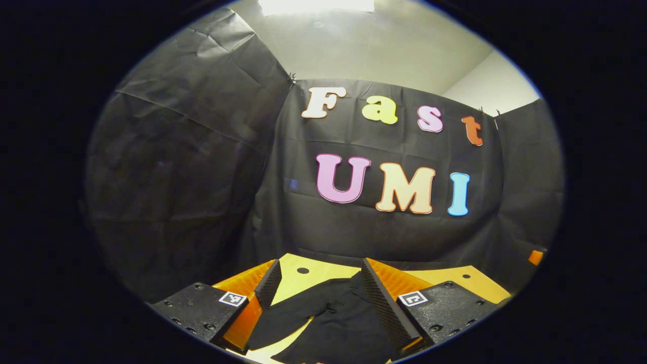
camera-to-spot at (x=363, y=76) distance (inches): 40
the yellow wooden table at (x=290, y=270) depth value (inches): 21
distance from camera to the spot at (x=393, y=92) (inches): 33
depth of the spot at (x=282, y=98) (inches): 39
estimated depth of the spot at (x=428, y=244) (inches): 28
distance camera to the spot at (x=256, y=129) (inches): 31
